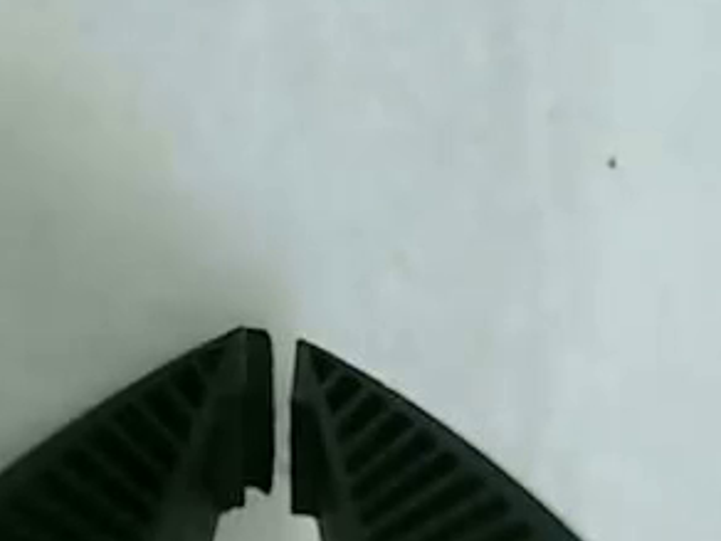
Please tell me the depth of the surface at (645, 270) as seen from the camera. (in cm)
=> approx. 13.6 centimeters
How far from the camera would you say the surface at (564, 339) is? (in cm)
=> approx. 13.5 centimeters
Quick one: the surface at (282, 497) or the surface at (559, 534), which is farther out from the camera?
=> the surface at (282, 497)
